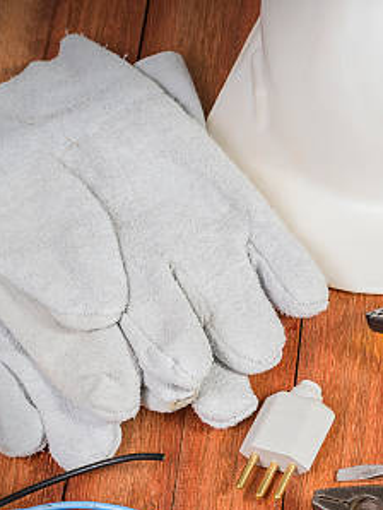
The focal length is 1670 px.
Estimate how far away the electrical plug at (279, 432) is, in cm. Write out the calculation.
Edge pixels: (314, 381), (256, 498)
Physical size: about 6.2 cm
Size in the image = sqrt((314 - 256)^2 + (498 - 381)^2) = 131 px
Depth = focal length * physical size / size in the image = 1670 * 6.2 / 131 = 79.0 cm
